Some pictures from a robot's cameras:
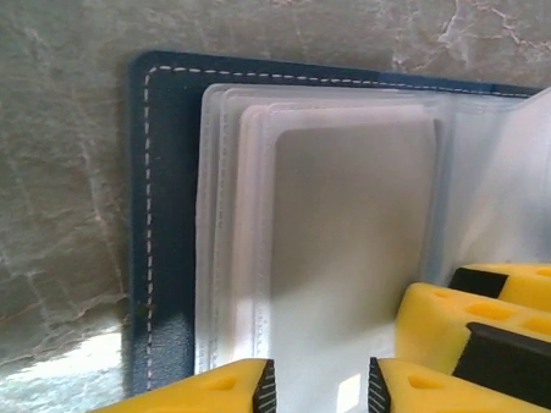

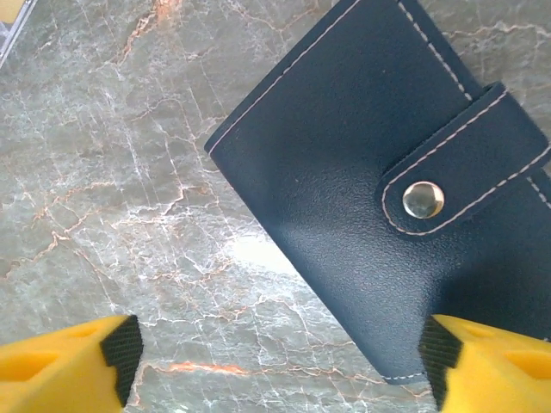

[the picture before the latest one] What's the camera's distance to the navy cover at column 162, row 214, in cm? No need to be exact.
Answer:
10
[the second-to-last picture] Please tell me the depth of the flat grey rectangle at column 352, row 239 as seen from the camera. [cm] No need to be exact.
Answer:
12
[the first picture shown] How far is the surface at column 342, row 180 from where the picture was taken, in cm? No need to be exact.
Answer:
12
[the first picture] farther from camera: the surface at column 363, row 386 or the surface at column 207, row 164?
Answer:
surface at column 363, row 386
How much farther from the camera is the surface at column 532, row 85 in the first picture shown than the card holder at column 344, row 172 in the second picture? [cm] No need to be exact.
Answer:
5
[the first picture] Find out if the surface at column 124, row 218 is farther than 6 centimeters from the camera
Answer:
Yes.
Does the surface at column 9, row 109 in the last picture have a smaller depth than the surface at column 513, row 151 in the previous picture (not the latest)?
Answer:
No.
